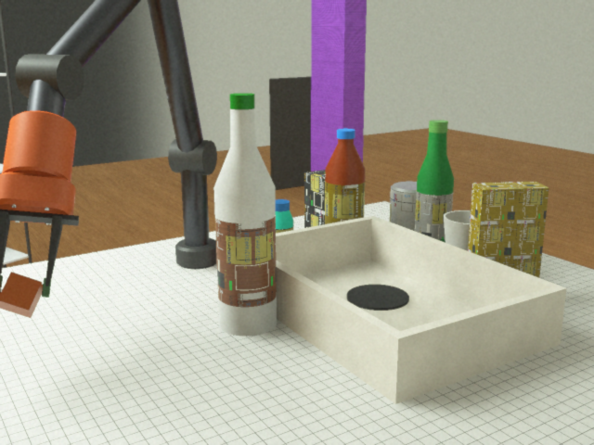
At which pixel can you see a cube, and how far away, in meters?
(20,295), 0.712 meters

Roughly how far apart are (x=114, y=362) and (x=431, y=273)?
1.545 feet

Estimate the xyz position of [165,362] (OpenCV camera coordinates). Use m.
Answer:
(-0.154, 0.165, 0.797)

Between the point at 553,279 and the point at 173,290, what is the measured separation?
1.918ft

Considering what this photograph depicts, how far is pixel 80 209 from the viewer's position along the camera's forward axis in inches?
158.69

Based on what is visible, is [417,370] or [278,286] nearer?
[417,370]

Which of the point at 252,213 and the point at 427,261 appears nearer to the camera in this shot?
the point at 252,213

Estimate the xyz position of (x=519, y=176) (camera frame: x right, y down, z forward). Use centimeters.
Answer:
(158.9, -32.8, 484.9)

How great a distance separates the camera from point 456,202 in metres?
4.15

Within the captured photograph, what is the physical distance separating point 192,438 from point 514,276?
0.46 metres

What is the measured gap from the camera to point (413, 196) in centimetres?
115.3

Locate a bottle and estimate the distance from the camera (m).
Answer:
[344,181], 1.111 m

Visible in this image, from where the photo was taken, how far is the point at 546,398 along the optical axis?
0.72 metres

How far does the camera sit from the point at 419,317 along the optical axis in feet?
2.99

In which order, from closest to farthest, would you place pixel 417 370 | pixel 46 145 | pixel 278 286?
pixel 417 370 < pixel 46 145 < pixel 278 286

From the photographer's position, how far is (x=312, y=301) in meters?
0.82

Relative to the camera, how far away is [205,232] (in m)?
1.10

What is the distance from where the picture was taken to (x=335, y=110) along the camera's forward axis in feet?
7.97

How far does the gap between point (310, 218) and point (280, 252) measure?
0.21 meters
